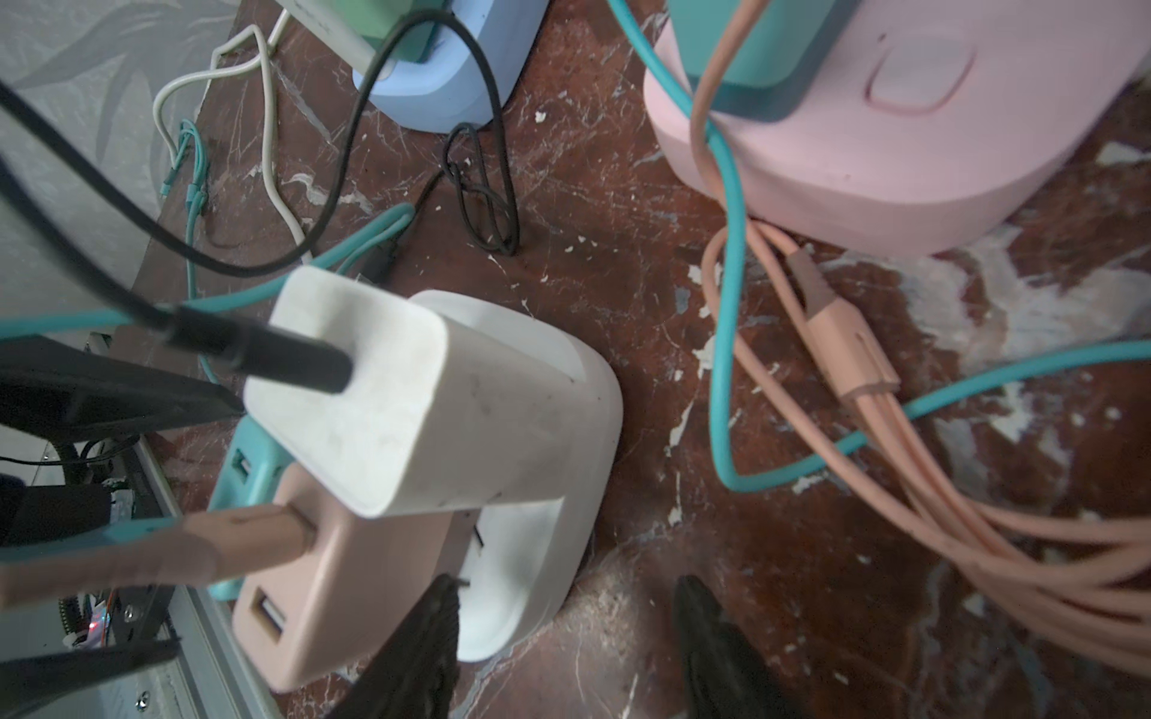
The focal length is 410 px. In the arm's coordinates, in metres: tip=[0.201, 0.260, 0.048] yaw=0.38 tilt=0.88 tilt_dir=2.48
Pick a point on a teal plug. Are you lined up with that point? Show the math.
Teal plug: pixel (258, 460)
Spot straight below the gripper: (622, 562)
Gap right in the image ≈ -0.063 m
Gap up in the image ≈ 0.028 m
Image right, in the arm's axes = (cos(yaw), sin(yaw)) = (cos(0.38), sin(0.38)) = (0.929, 0.371)
Image up, in the arm's axes = (-sin(yaw), cos(yaw)) = (-0.371, 0.929)
Move = gap right · image right + gap up · image up = -0.063 · (0.929, 0.371) + 0.028 · (-0.371, 0.929) = (-0.069, 0.003) m
Goal = tip + move = (0.201, 0.260) + (-0.069, 0.003) = (0.132, 0.263) m
Length of the move = √((-0.069)² + 0.003²) = 0.069 m
Lined up (within 0.02 m)? 0.069 ≥ 0.02, so no
